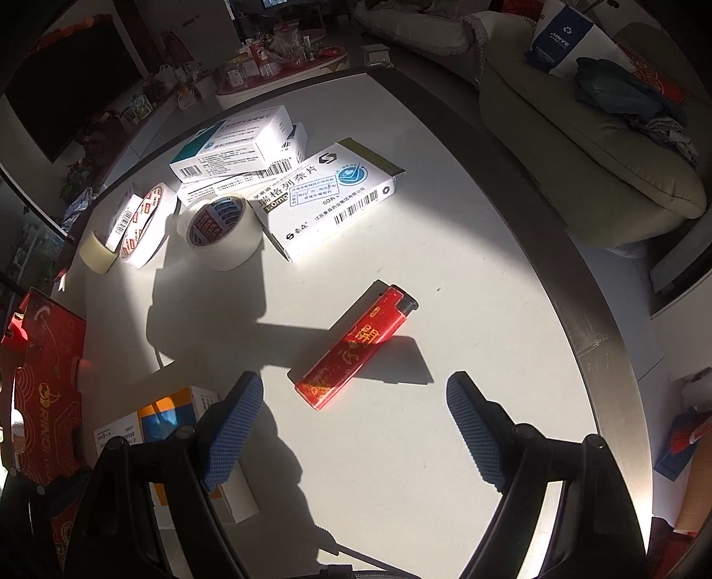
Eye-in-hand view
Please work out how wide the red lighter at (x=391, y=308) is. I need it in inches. 0.7in
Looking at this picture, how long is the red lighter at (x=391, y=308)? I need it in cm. 7.5cm
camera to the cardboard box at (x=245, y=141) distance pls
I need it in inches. 6.6in
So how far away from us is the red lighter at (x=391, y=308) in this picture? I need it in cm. 14.0cm
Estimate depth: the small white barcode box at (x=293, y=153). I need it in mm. 198mm
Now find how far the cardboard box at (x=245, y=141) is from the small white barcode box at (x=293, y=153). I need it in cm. 4.3cm
